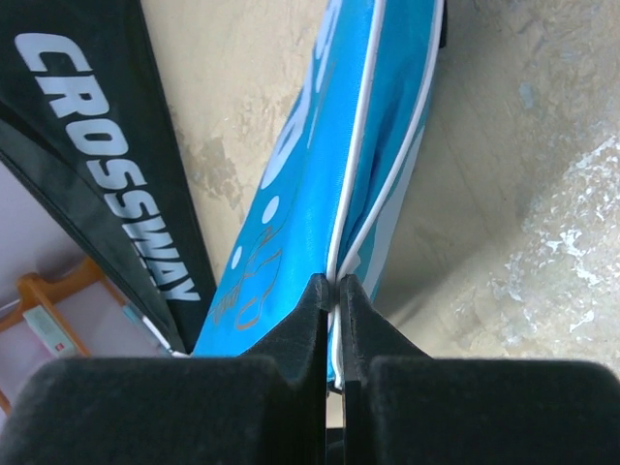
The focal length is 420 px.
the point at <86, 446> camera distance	31 mm
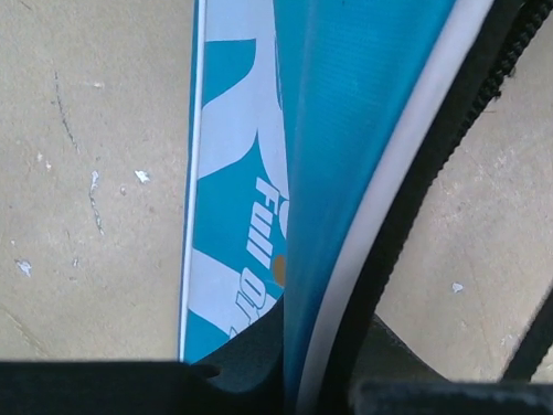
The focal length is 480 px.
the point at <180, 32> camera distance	218 mm
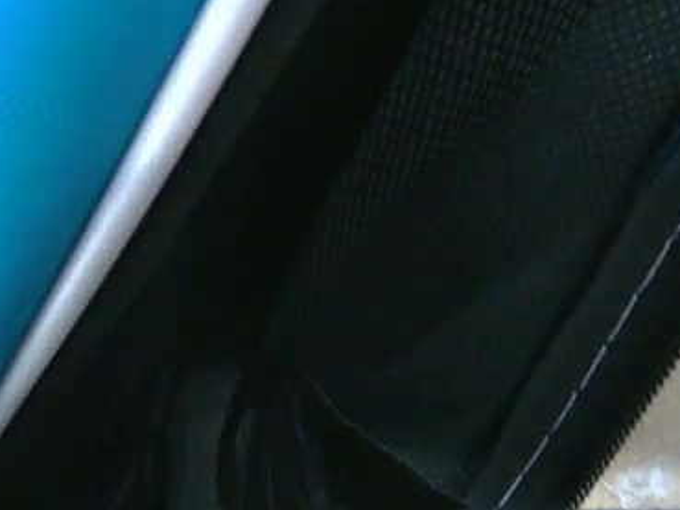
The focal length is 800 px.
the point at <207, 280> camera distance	125 mm
